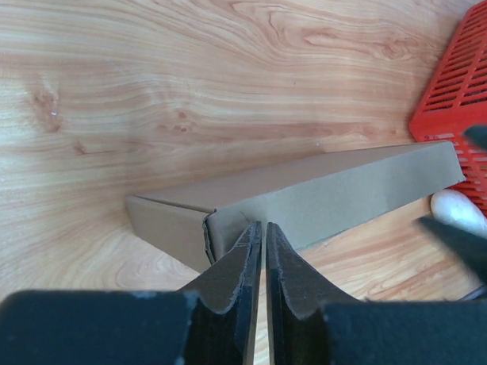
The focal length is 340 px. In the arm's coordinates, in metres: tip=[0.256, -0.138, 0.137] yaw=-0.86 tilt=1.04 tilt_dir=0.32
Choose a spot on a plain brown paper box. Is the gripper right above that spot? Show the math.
Plain brown paper box: at (318, 194)
Spot straight below the gripper: (164, 215)
Gap right in the image ≈ 0.035 m
Gap up in the image ≈ 0.016 m
Image right, in the arm's axes = (cos(yaw), sin(yaw)) = (cos(-0.86), sin(-0.86)) = (0.652, -0.758)
Image up, in the arm's axes = (-sin(yaw), cos(yaw)) = (0.758, 0.652)
Move = gap right × image right + gap up × image up = 0.035 × (0.652, -0.758) + 0.016 × (0.758, 0.652) = (0.035, -0.016) m
New position = tip + move = (0.256, -0.138) + (0.035, -0.016) = (0.291, -0.154) m
Length of the move = √(0.035² + (-0.016)²) = 0.038 m
Lined up (within 0.02 m)? 0.038 ≥ 0.02, so no
